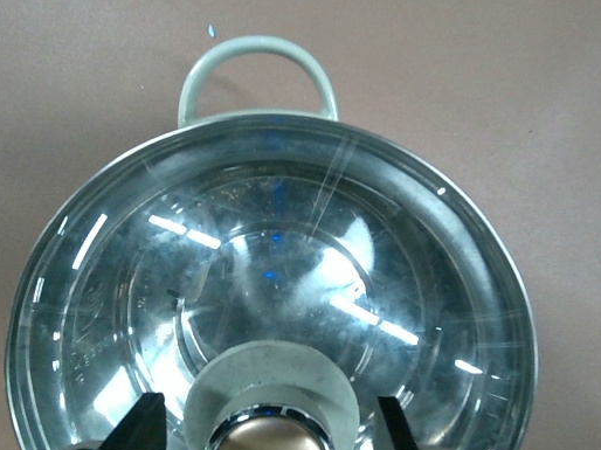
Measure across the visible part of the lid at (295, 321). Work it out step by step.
Real size ≈ 19.4 cm
Opposite edges: (11, 323), (531, 320)
Size in pixels = √((531 - 11)² + (323 - 320)²) = 520 px
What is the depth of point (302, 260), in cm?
21.7
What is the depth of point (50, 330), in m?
0.180
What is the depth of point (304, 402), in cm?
13.3
